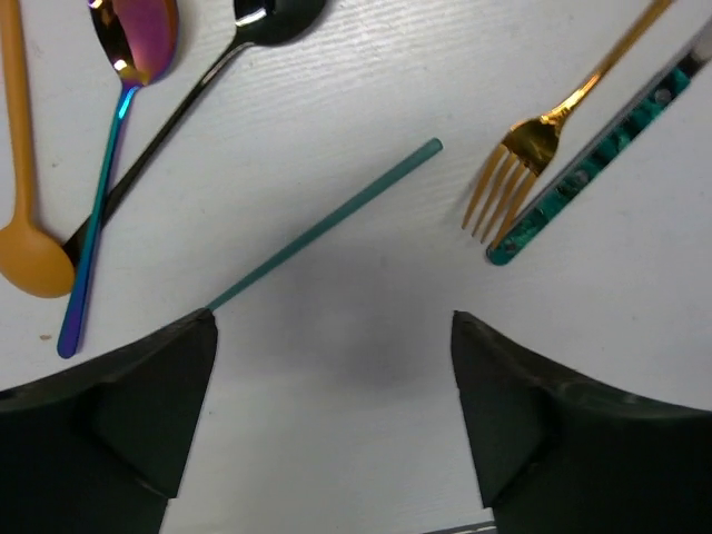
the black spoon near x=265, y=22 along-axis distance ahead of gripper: 5 inches
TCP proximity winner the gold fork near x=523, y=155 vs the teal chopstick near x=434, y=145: the teal chopstick
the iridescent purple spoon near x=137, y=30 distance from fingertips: 6 inches
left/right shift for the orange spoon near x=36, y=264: left: 6 inches
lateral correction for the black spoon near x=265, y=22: left
